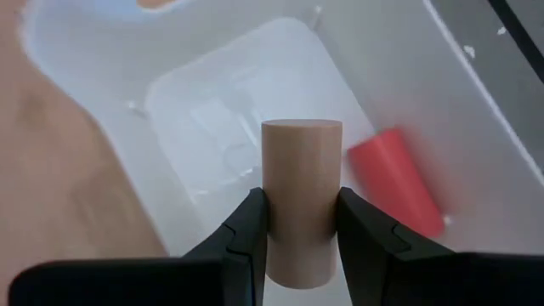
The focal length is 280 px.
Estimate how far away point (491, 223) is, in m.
0.124
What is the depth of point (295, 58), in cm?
17.8
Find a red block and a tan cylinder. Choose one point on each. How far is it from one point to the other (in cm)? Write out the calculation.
Red block: pixel (395, 178), depth ≈ 14.3 cm
Tan cylinder: pixel (299, 200), depth ≈ 9.2 cm
Difference in the image plane ≈ 5.5 cm
Depth difference = 14.3 - 9.2 = 5.1 cm
Total distance = √(difference in the image plane² + depth difference²) = √(5.5² + 5.1²) = 7.5 cm
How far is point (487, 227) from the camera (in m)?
0.128
